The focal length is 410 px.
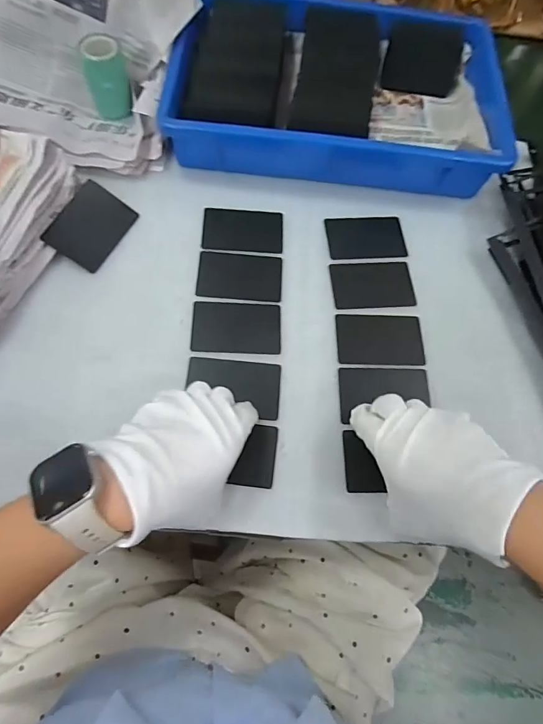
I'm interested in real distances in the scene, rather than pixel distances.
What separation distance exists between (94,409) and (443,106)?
538 mm

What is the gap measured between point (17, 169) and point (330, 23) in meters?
0.400

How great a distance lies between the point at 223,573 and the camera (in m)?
0.500

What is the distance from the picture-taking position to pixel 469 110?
1.632ft

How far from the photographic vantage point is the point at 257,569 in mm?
447

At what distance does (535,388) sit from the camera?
0.382m

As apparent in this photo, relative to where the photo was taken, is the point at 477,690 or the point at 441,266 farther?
the point at 477,690

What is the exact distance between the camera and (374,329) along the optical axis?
411mm

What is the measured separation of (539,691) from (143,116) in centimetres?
136.1

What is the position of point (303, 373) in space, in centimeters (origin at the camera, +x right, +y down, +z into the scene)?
(2.9, 1.1, 38.3)

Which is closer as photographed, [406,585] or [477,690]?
[406,585]

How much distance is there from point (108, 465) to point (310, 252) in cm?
29.5

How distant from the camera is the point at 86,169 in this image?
416mm

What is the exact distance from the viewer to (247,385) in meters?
0.376

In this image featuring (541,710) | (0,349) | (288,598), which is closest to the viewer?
(0,349)

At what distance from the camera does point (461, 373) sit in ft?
1.285

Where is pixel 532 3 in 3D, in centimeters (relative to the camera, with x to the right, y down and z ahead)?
(38.5, -53.0, 62.8)

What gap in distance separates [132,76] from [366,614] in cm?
60.9

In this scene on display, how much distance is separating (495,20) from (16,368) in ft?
2.493

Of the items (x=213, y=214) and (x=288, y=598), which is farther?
(x=213, y=214)

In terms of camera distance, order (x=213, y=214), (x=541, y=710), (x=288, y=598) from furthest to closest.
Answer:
1. (x=541, y=710)
2. (x=213, y=214)
3. (x=288, y=598)

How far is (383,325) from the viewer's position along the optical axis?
1.356 ft

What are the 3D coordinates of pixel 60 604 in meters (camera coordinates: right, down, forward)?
(-0.204, 0.235, 0.389)
